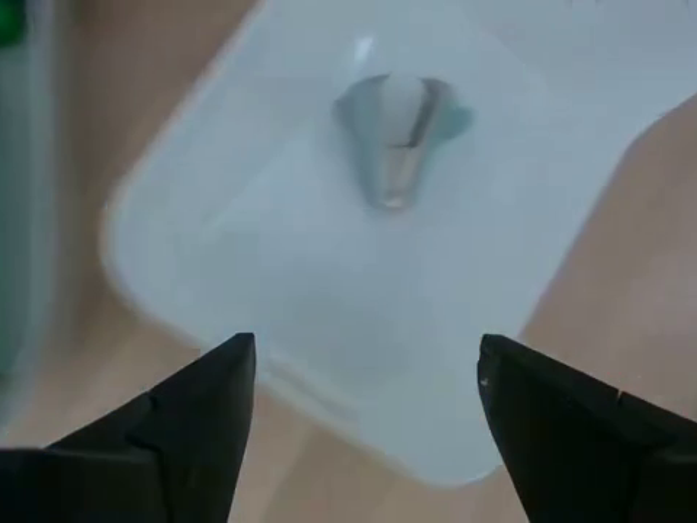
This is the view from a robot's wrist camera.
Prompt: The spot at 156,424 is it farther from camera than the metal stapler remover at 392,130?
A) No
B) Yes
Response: A

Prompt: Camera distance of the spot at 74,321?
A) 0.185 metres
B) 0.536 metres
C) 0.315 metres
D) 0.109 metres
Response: A

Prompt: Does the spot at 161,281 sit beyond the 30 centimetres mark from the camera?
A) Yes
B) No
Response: B

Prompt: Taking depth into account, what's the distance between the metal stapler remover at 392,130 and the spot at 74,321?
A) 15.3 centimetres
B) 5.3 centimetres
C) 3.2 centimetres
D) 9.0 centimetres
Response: A

